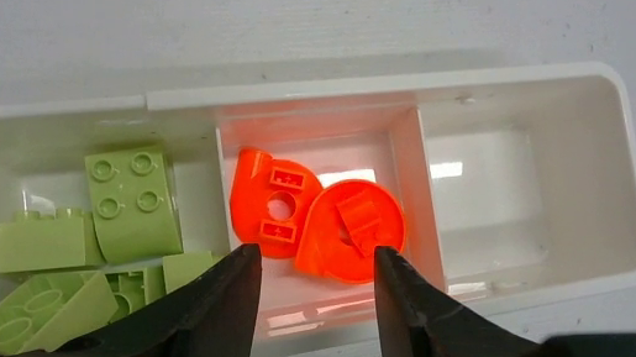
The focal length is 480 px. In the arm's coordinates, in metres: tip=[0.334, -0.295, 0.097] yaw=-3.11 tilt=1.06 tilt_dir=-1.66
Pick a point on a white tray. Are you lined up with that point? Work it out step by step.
White tray: pixel (537, 85)
Going straight down, the gripper lands at: (299, 262)
Gap right in the picture ~ 0.098 m
Gap up in the picture ~ 0.075 m
Picture right, in the arm's axes = (cos(yaw), sin(yaw)) = (cos(-3.11), sin(-3.11)) = (-1.000, -0.032)
Picture up, in the arm's axes = (-sin(yaw), cos(yaw)) = (0.032, -1.000)
Move = gap right * picture right + gap up * picture up = 0.098 * (-1.000, -0.032) + 0.075 * (0.032, -1.000) = (-0.096, -0.078) m
Target = tip + move = (0.334, -0.295) + (-0.096, -0.078) = (0.238, -0.373) m
Distance to move = sqrt((-0.096)**2 + (-0.078)**2) = 0.124 m
Lined up (within 0.02 m)? 0.124 >= 0.02, so no
